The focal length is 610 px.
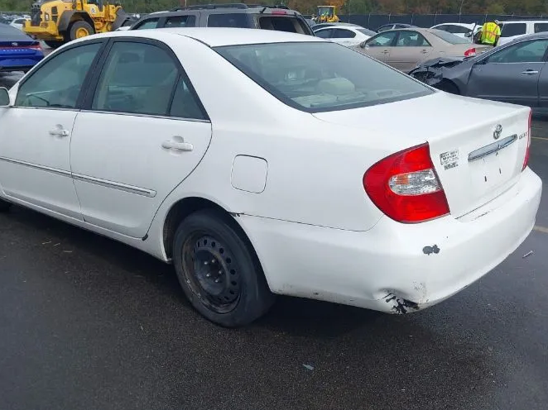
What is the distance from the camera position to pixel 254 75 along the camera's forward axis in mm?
3320

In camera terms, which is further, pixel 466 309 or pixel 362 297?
pixel 466 309

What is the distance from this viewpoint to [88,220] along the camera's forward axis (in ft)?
13.3

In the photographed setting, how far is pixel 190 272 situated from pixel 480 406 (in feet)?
5.49

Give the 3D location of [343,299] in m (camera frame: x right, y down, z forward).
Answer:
(0.33, 0.45, 2.92)

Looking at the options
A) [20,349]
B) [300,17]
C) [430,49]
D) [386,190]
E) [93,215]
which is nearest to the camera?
[386,190]

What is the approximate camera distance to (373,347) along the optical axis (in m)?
3.31

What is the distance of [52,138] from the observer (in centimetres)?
416

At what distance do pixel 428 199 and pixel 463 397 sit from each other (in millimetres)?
942

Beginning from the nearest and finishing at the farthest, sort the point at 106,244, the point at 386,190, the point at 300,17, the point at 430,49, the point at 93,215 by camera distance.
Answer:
the point at 386,190 → the point at 93,215 → the point at 106,244 → the point at 300,17 → the point at 430,49

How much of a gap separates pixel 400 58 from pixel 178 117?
11.6 metres

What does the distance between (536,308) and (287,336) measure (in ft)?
5.00

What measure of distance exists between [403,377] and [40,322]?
2.02 metres

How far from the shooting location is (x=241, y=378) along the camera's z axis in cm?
301

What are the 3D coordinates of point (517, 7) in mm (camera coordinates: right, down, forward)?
(23726, -19233, 60218)

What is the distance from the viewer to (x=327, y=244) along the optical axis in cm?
283

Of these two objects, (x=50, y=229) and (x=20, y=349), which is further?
(x=50, y=229)

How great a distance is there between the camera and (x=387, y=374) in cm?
307

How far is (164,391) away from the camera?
289 centimetres

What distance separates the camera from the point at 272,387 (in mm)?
2941

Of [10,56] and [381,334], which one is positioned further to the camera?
[10,56]

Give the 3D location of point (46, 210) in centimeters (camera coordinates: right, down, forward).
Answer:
(-166, 4, 444)

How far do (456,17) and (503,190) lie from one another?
42360 mm
